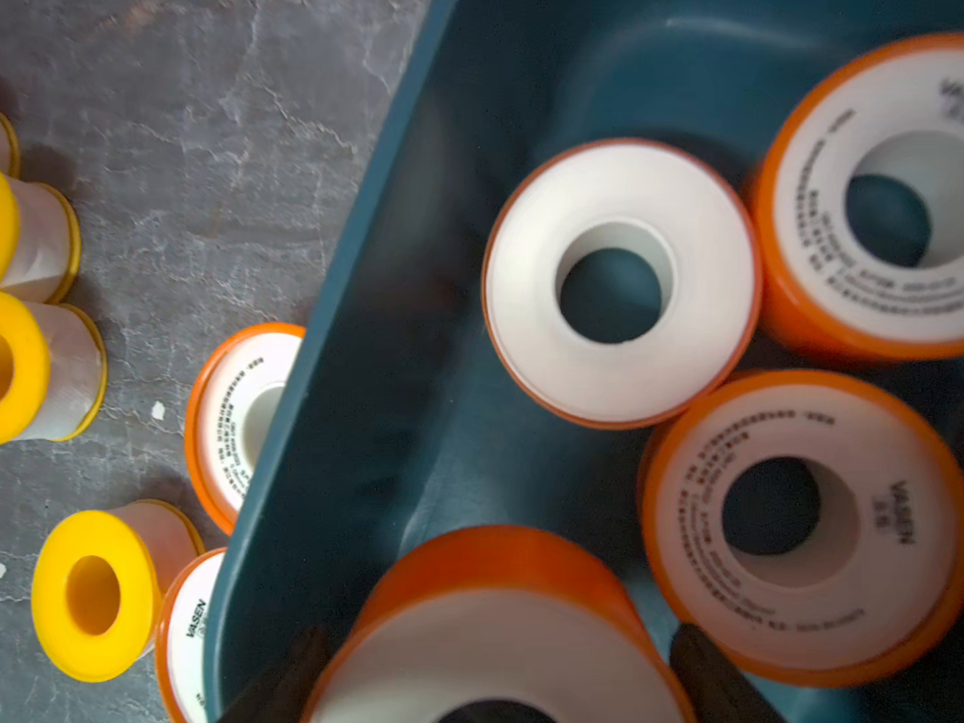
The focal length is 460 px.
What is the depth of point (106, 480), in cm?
19.7
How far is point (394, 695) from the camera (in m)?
0.075
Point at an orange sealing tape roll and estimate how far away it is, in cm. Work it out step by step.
Pixel: (497, 616)
Opposite edges: (327, 667), (667, 667)
Size in pixels = 667 - 327 = 340 px
Physical size ≈ 5.6 cm
Distance = focal length × physical size / size in pixels = 460 × 5.6 / 340 = 7.6 cm
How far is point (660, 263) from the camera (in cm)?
12.3
